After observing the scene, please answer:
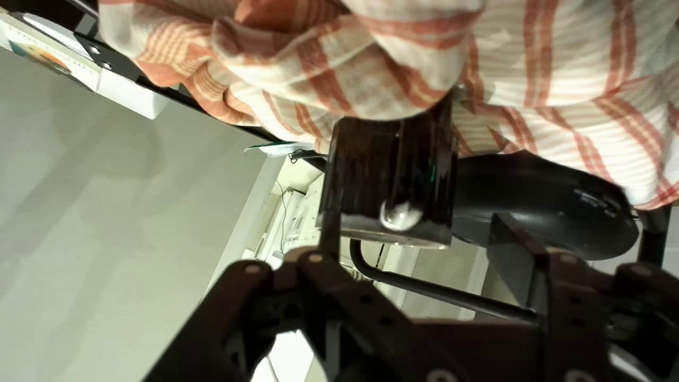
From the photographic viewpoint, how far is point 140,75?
53.3 centimetres

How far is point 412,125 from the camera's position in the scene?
0.189m

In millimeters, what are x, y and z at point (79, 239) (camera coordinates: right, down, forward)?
(-1115, 199, 1653)

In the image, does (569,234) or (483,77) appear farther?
(569,234)

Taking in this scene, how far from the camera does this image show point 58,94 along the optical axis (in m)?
1.734

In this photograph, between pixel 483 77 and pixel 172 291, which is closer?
pixel 483 77

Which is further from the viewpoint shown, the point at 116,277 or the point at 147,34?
the point at 116,277

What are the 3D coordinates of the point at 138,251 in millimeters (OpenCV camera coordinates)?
(-898, 260, 1713)

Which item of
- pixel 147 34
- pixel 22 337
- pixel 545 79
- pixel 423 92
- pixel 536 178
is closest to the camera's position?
pixel 423 92

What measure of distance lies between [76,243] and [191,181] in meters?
0.528

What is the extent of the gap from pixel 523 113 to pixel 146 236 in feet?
5.955

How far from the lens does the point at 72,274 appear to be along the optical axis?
162.5 centimetres

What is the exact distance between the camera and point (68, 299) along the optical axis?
160.9 centimetres

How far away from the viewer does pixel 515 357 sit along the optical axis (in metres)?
0.085

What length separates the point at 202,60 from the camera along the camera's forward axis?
22.8 centimetres

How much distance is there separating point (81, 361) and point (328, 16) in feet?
6.449

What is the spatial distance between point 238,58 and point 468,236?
0.754 feet

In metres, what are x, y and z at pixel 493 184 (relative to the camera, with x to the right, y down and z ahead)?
(0.099, -0.006, 0.254)

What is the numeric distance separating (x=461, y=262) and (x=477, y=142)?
2.251 meters

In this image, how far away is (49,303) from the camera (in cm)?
158.7

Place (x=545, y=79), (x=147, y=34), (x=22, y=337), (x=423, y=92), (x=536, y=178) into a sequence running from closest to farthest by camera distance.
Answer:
1. (x=423, y=92)
2. (x=545, y=79)
3. (x=147, y=34)
4. (x=536, y=178)
5. (x=22, y=337)

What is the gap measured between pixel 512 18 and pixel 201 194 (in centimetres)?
183.9

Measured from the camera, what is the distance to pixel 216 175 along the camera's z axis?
1.855 meters
